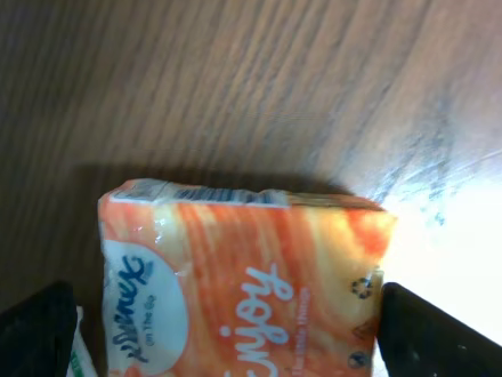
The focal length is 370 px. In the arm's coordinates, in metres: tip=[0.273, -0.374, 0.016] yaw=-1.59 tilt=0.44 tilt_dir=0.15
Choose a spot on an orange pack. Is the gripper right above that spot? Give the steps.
Orange pack: at (243, 273)
Where the gripper would land: (217, 303)
Error right in the picture: about 0.006 m
Error up in the picture: about 0.010 m
Picture right, in the arm's axes = (cos(yaw), sin(yaw)) = (cos(-1.59), sin(-1.59)) = (-0.019, -1.000)
Picture up, in the arm's axes = (-sin(yaw), cos(yaw)) = (1.000, -0.019)
Move = error right * picture right + error up * picture up = 0.006 * (-0.019, -1.000) + 0.010 * (1.000, -0.019) = (0.010, -0.006) m
Goal = tip + move = (0.273, -0.374) + (0.010, -0.006) = (0.283, -0.380) m
Length of the move = sqrt(0.010^2 + (-0.006)^2) = 0.012 m
Lined up (within 0.02 m)? 0.012 < 0.02, so yes
